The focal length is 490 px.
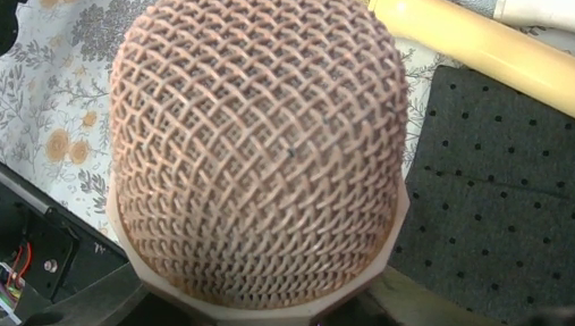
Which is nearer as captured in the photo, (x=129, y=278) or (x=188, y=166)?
(x=188, y=166)

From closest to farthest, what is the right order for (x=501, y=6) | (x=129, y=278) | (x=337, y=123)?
(x=337, y=123)
(x=129, y=278)
(x=501, y=6)

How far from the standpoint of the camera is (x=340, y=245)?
0.075 meters

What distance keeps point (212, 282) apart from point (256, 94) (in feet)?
0.101

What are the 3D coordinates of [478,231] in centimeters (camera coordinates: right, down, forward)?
(12.4, 4.5, 32.8)

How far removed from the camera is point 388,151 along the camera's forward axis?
0.072m

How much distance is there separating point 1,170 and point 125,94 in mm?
617

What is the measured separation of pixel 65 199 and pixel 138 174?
51.2 centimetres

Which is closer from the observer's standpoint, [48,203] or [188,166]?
[188,166]

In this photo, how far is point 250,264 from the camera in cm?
7.3

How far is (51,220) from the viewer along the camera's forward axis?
0.523 m

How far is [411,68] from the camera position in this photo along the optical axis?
1.286 feet

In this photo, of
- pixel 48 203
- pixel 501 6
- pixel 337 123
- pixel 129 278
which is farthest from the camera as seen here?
pixel 48 203

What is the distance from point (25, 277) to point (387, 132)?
0.559 meters

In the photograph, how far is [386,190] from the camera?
0.076 meters

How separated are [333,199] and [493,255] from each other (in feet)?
0.943

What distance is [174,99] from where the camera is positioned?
0.065 metres

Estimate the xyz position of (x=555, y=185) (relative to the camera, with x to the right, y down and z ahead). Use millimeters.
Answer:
(170, 15, 321)

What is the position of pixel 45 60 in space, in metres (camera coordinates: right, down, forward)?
(-0.305, -0.129, 0.601)

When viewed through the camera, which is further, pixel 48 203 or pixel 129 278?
pixel 48 203

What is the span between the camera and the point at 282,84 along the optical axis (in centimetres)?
6.5

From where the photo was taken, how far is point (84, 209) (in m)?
0.514

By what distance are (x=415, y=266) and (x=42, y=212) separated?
0.415m
